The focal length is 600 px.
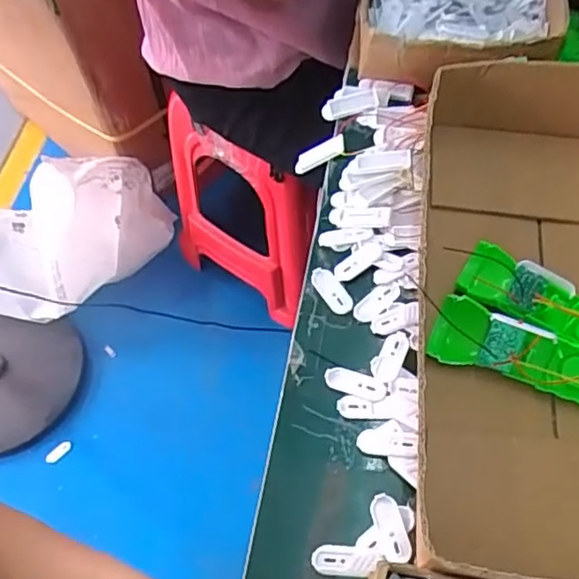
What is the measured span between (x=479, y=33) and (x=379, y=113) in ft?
0.438

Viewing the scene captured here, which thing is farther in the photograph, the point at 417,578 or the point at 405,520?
the point at 405,520

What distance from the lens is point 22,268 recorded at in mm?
1293

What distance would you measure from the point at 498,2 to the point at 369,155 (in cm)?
26.7

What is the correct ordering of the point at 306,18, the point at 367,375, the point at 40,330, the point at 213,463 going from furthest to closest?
the point at 40,330 > the point at 213,463 > the point at 306,18 > the point at 367,375

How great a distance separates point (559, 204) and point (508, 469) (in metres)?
0.244

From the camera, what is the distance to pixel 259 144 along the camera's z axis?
2.903 feet

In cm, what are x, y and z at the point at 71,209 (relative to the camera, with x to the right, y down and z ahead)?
(-40.8, -14.5, 122.5)

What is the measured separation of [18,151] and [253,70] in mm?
1062

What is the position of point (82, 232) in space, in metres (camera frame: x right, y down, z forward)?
(-0.399, -0.104, 1.254)

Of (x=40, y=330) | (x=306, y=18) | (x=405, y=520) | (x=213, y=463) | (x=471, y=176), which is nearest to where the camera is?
(x=405, y=520)

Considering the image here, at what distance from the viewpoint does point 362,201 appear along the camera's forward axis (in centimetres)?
57.1

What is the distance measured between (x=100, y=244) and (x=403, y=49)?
2.735ft

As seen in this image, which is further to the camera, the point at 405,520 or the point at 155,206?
the point at 155,206

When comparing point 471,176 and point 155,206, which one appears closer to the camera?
point 471,176

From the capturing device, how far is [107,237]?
1.273 metres

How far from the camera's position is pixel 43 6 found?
100.0 cm

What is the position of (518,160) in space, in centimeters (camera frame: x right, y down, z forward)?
(21.0, -11.4, 54.1)

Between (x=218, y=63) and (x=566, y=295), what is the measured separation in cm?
55.2

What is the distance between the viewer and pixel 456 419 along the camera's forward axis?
43.2cm

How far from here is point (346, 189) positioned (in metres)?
0.581

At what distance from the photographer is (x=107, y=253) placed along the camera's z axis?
1.280 m

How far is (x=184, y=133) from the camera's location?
1120 millimetres
